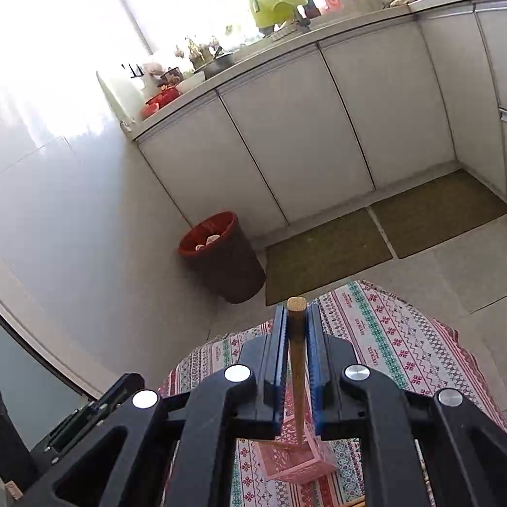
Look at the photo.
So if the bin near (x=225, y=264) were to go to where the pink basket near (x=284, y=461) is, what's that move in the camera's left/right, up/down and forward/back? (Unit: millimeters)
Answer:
Right 239 millimetres, then down 228 millimetres, then back 715 millimetres
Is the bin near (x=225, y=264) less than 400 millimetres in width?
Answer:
Yes
